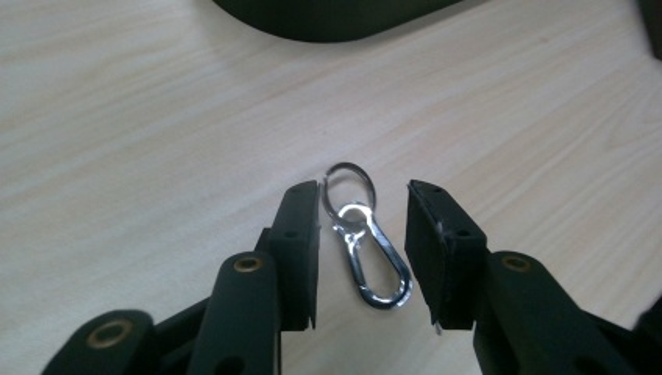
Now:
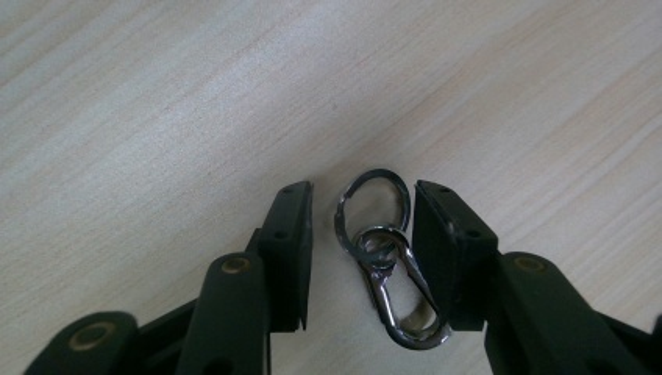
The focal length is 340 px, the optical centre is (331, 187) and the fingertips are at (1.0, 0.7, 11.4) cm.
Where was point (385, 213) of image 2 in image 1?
[354, 192]
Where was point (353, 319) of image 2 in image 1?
[331, 285]
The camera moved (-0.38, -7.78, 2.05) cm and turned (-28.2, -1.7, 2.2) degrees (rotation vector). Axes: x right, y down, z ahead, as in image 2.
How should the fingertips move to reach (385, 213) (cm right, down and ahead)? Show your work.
In image 1: (354, 192)
Lens distortion: small
Without the rotation = (354, 192) rotated by (28.2, 1.7, -2.2) degrees = (365, 10)
Parallax in y = 10 - 213 = -203 px
Pixels from centre = 10 - 187 = -177 px
Depth = (focal length * move down - pixels from centre * move ahead) / parallax = (340 * (-7.78) - (-177) * 2.05) / (-203) = (-2645.2 - (-362.85)) / (-203) = -2282.35 / (-203) = 11.2 cm
Right of the camera = (x - centre x) * depth / focal length = (385 - 331) * 11.2 / 340 = 1.8 cm
Down from the camera = (y - centre y) * depth / focal length = (213 - 187) * 11.2 / 340 = 0.9 cm
From the fingertips = (right, down, depth) - fingertips = (1.8, 0.9, 11.2) - (1.0, 0.7, 11.4) = (0.8, 0.2, -0.2) cm
Would closing now pinch that exact spot? yes
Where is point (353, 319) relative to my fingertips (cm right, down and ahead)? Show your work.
In image 1: (331, 285)
Lens distortion: small
Without the rotation = (331, 285) rotated by (28.2, 1.7, -2.2) degrees = (342, 114)
Parallax in y = 114 - 319 = -205 px
Pixels from centre = 114 - 187 = -73 px
Depth = (focal length * move down - pixels from centre * move ahead) / parallax = (340 * (-7.78) - (-73) * 2.05) / (-205) = (-2645.2 - (-149.65)) / (-205) = -2495.55 / (-205) = 12.2 cm
Right of the camera = (x - centre x) * depth / focal length = (353 - 331) * 12.2 / 340 = 0.8 cm
Down from the camera = (y - centre y) * depth / focal length = (319 - 187) * 12.2 / 340 = 4.7 cm
From the fingertips = (right, down, depth) - fingertips = (0.8, 4.7, 12.2) - (1.0, 0.7, 11.4) = (-0.2, 4.0, 0.8) cm
Would closing now pinch that exact spot? no
